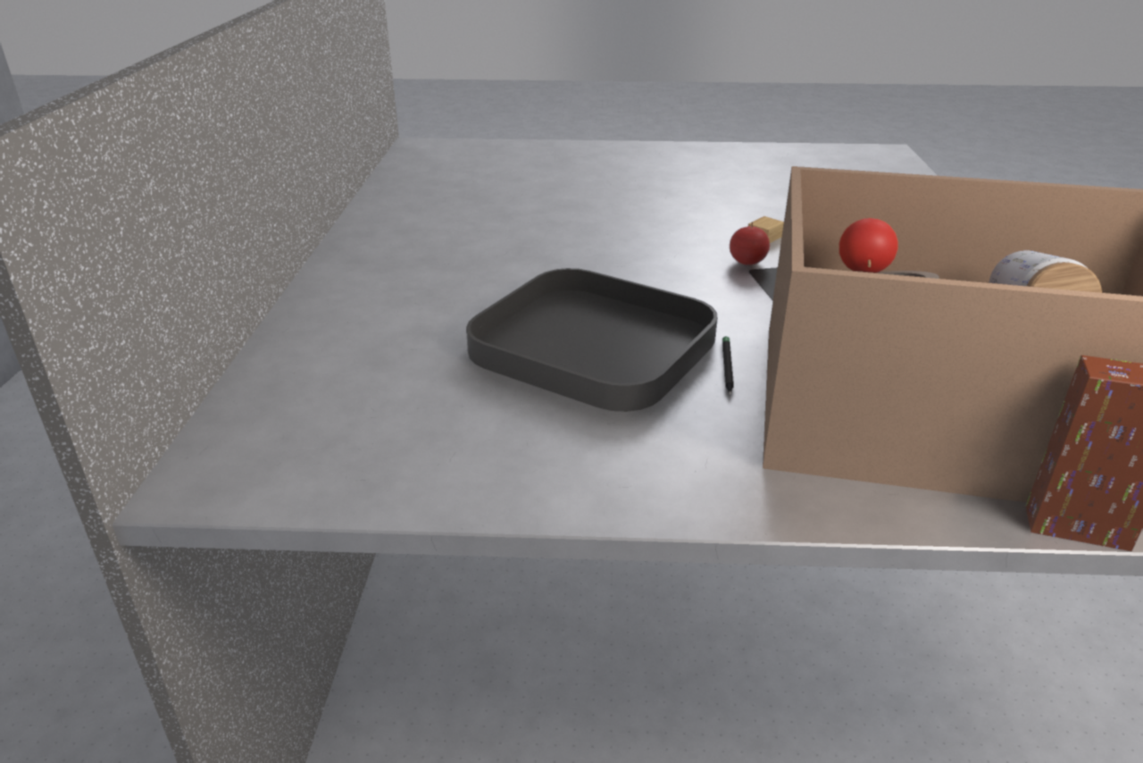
Prompt: depth of the box at (x=1094, y=459)
1. 47.1 cm
2. 73.7 cm
3. 19.2 cm
4. 30.1 cm
Response: 2.

Prompt: depth of the pen at (x=728, y=364)
1. 47.5 cm
2. 103.1 cm
Response: 2.

Prompt: depth of the spot at pixel (x=1030, y=285)
1. 149.5 cm
2. 80.3 cm
Response: 2.

Prompt: depth of the tray at (x=593, y=338)
1. 110.0 cm
2. 71.8 cm
Response: 1.

Prompt: depth of the spot at pixel (x=899, y=176)
1. 200.5 cm
2. 411.3 cm
3. 843.9 cm
4. 97.7 cm
Response: 4.

Prompt: depth of the spot at pixel (x=1101, y=447)
1. 50.6 cm
2. 73.0 cm
Response: 2.

